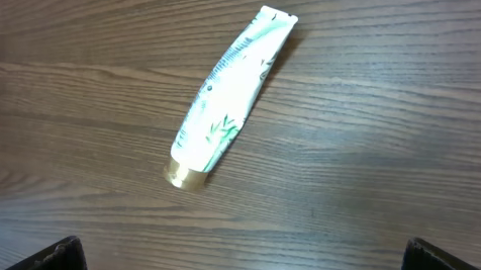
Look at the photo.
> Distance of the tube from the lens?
Approximately 33.5 cm
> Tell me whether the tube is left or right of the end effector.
Left
